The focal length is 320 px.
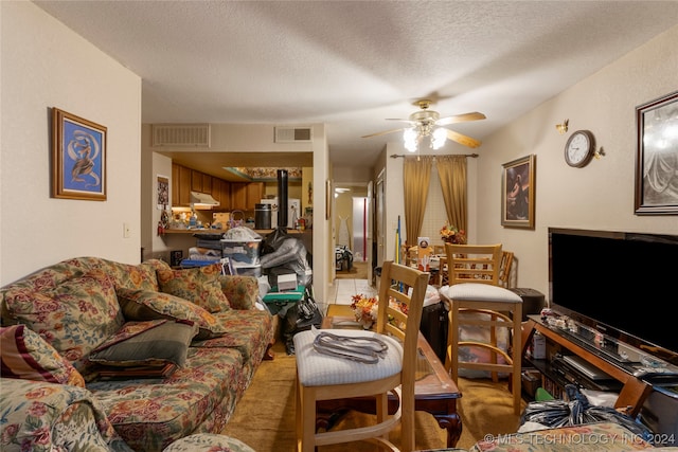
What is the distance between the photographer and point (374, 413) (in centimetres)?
163

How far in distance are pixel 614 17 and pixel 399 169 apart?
323 centimetres

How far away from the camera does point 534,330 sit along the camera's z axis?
7.95 ft

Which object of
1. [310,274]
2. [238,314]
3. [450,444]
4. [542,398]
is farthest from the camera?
[310,274]

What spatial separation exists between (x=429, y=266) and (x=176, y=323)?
295 centimetres

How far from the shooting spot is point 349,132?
4453 mm

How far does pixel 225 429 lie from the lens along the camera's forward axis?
1.98m

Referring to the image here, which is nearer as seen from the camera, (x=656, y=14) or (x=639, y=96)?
(x=656, y=14)

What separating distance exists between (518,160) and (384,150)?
2.14 meters

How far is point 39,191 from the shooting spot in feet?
6.18

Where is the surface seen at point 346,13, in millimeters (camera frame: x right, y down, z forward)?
(46, -1231, 1878)

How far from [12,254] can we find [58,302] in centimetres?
45

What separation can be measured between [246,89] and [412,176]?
9.44 feet

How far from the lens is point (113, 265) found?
7.13ft

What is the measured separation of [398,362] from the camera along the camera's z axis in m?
1.32

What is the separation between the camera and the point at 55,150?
195cm

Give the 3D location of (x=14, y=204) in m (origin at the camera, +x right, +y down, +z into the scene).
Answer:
(-1.73, -0.11, 1.73)

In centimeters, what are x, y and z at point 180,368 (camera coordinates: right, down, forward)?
(-82, 74, 168)

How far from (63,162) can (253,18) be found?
1.47m

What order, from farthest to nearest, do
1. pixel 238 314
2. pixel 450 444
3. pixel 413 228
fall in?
pixel 413 228, pixel 238 314, pixel 450 444

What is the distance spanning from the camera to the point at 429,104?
3.24 m

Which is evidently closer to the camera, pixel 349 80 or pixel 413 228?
pixel 349 80

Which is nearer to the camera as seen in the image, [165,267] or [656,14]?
[656,14]
